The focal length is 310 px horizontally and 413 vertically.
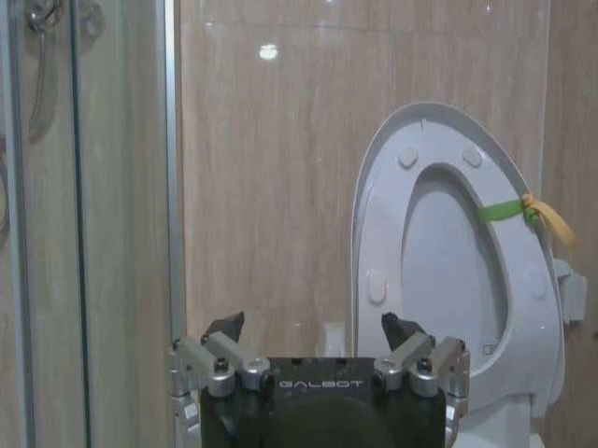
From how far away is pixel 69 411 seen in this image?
81.9 centimetres

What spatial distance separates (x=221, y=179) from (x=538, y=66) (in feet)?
3.21

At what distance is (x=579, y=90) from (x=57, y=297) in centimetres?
149.0

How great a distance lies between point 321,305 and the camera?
2.924 ft

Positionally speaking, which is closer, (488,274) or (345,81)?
(488,274)

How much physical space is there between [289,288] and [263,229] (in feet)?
0.49

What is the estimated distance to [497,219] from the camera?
567mm

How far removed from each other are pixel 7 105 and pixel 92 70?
192 millimetres

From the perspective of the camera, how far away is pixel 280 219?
0.87 metres

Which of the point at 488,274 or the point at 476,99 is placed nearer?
the point at 488,274

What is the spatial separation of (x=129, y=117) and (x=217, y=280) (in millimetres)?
402

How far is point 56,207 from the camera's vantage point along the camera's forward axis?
0.83 meters

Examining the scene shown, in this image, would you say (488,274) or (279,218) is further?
(279,218)

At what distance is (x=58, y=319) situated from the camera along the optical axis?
83.3 cm

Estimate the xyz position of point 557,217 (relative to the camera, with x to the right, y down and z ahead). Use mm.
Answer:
(448, -17, 533)

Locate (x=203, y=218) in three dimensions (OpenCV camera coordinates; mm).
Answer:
(-286, -22, 859)

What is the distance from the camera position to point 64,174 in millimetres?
829

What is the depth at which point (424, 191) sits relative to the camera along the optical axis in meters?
0.61

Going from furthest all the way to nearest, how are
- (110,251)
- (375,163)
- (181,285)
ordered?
(181,285) → (110,251) → (375,163)

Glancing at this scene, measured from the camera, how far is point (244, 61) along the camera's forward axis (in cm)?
86.3

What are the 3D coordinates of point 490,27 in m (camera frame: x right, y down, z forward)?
(0.555, -0.452, 0.897)

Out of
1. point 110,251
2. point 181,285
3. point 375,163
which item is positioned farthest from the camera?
point 181,285

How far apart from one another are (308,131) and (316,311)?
1.287 ft
